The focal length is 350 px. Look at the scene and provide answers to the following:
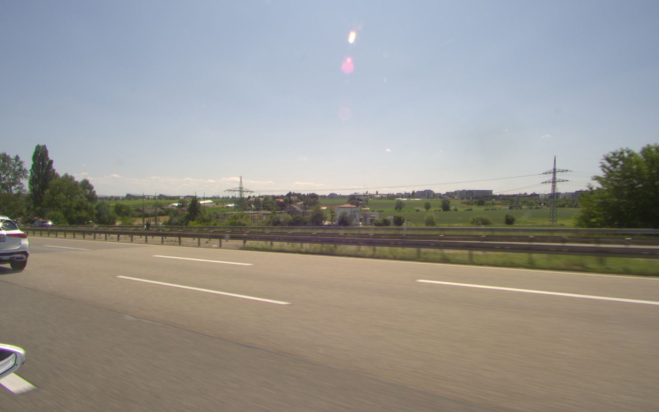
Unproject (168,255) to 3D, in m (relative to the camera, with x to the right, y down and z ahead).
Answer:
(-7.00, 2.06, 15.25)

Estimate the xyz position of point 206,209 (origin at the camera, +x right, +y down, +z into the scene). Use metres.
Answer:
(-18.14, 0.50, 51.85)

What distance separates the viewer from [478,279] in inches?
362

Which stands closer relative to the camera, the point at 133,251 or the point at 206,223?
the point at 133,251

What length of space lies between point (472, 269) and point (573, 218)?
23922mm

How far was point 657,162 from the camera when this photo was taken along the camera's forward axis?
79.3ft

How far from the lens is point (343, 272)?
10341mm

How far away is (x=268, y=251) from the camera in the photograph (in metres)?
17.4

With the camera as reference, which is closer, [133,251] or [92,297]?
[92,297]

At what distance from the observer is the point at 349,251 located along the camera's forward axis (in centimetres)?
1571

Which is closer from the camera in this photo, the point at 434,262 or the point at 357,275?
the point at 357,275

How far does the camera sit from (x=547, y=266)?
11.2 metres

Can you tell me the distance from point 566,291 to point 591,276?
3023 millimetres

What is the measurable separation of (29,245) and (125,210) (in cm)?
6346

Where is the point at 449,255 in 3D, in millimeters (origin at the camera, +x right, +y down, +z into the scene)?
(4995, 1955, 14401)

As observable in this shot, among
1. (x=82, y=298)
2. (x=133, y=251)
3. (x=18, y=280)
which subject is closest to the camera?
(x=82, y=298)

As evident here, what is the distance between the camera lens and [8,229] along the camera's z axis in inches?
365

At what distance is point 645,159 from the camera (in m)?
25.0

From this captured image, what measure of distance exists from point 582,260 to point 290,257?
10629mm

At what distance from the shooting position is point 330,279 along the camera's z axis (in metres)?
9.00

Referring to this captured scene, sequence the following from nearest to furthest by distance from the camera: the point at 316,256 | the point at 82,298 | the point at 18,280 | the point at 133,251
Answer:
the point at 82,298 < the point at 18,280 < the point at 316,256 < the point at 133,251

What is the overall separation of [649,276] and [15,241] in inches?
686

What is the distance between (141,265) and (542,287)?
38.9 feet
